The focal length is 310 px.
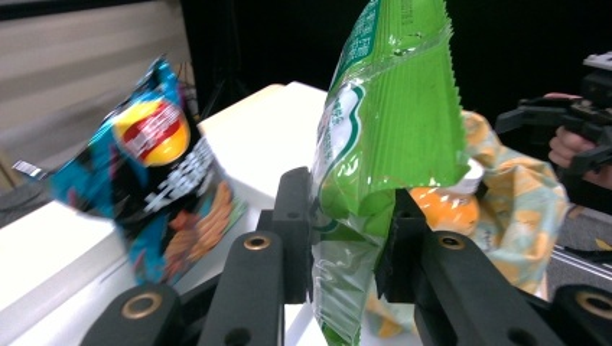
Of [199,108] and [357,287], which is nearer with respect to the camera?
[357,287]

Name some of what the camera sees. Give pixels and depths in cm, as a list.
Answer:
- green snack packet [383,144]: 6.6 cm

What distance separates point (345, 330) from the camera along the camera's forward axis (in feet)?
0.349

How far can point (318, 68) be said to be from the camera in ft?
4.412

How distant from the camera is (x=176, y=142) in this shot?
25.8 centimetres

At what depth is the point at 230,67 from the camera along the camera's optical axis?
1519mm

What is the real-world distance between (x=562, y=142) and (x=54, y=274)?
573 mm

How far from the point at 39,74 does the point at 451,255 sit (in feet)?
5.263

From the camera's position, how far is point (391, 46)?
0.076m

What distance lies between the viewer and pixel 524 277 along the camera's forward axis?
23.6cm

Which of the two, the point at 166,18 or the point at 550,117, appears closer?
the point at 550,117

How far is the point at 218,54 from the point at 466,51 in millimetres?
1068

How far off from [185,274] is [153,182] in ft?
0.401

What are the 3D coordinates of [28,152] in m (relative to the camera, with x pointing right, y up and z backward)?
(-1.249, 0.092, -1.397)

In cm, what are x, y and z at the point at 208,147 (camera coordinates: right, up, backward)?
(-9.1, 2.3, -29.5)

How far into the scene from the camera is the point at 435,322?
6.8 centimetres

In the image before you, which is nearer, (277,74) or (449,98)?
(449,98)

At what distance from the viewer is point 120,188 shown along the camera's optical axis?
0.815 ft
